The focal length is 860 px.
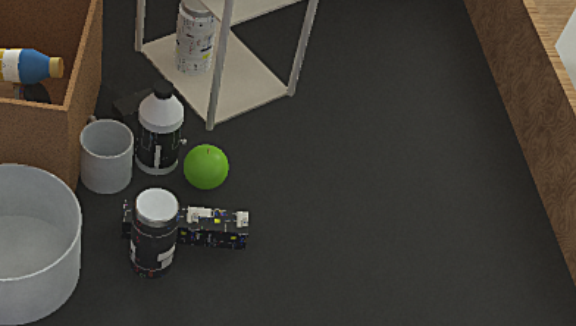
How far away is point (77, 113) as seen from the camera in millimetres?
1229

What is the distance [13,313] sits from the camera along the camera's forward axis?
1122mm

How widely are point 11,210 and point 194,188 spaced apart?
0.956ft

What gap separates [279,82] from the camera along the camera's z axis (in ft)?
5.14

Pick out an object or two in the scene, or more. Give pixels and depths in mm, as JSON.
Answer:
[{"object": "bottle", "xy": [9, 65], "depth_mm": 1206}, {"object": "box", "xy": [130, 106], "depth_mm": 1435}]

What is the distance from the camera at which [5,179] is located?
1.20 m

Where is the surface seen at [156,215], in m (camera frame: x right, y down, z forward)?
(-0.177, 0.070, 1.145)

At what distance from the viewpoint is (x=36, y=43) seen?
1.42m

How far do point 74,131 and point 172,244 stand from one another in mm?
218

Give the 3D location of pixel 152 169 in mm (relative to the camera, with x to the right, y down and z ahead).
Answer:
(-218, 10, 1366)

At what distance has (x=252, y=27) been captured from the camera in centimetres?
166.7

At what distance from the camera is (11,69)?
1.21m

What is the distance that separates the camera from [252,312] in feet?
4.05
